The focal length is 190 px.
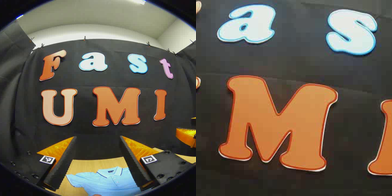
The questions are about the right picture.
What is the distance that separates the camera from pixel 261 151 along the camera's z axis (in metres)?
0.546

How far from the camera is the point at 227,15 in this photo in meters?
0.661

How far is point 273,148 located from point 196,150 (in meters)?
0.263

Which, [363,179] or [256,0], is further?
[256,0]

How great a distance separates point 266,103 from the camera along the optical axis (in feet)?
1.883

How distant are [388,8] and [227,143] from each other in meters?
0.874

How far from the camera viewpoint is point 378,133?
1.850ft

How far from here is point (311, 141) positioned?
554 mm

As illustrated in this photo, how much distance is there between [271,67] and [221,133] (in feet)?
0.935

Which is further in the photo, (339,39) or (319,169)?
(339,39)

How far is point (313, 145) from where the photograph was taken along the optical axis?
0.551m

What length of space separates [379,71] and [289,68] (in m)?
0.304

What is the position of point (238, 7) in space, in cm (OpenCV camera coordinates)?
(-21.9, -42.6, 66.7)

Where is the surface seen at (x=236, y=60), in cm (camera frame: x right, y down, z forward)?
(-19.2, -14.8, 61.1)

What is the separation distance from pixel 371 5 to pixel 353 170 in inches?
29.04

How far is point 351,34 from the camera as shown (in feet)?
2.075

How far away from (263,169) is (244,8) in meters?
0.675

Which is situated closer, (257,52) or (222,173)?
(222,173)

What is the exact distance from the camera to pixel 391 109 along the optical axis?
22.71 inches

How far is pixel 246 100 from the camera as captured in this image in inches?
22.62

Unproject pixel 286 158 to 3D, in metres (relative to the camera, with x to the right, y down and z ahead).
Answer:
(-0.024, 0.205, 0.543)
